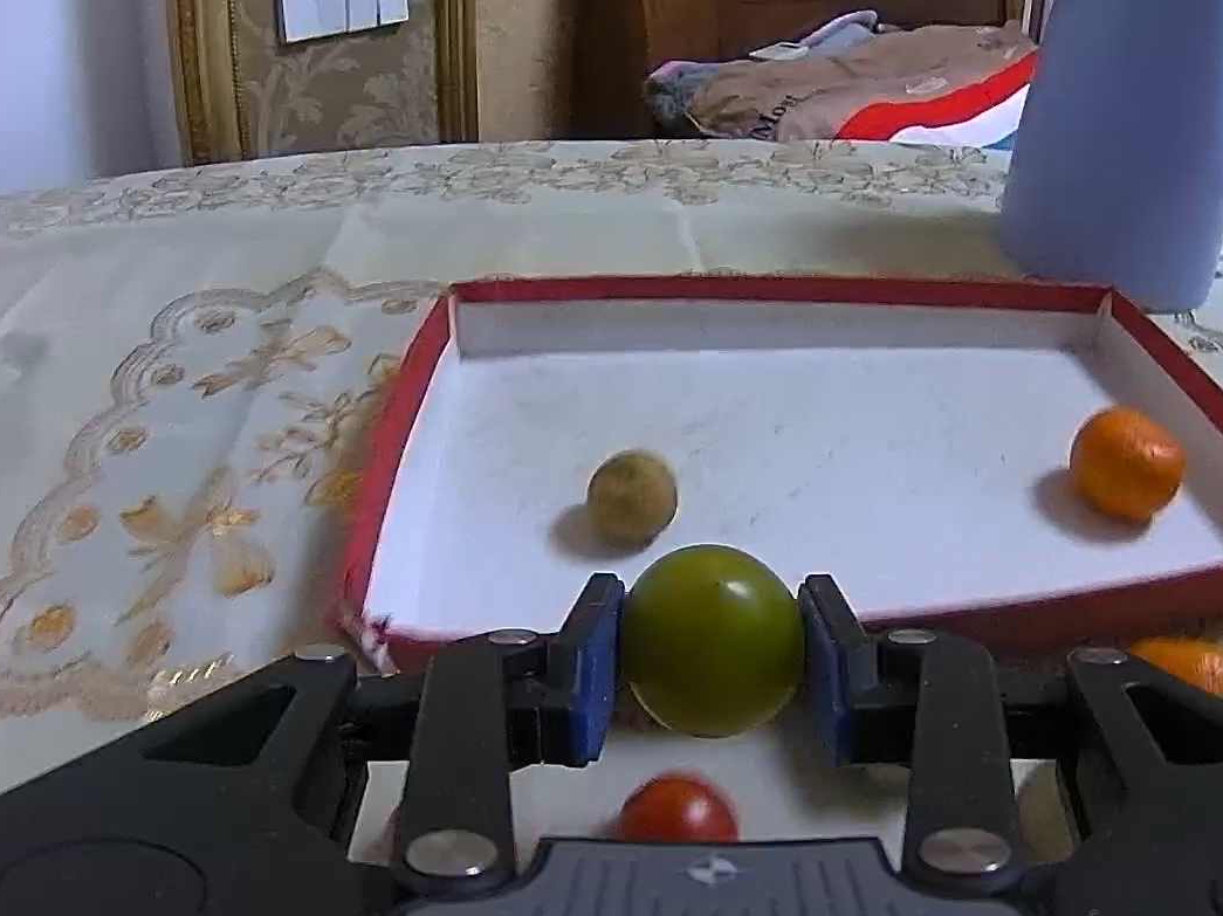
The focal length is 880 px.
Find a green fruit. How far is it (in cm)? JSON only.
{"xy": [708, 622], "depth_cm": 13.1}
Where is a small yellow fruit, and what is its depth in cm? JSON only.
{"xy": [631, 491], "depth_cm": 26.6}
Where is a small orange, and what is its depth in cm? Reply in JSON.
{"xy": [1125, 459], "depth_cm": 28.6}
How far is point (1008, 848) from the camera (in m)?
0.06
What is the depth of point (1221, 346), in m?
0.43
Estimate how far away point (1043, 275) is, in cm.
49.4
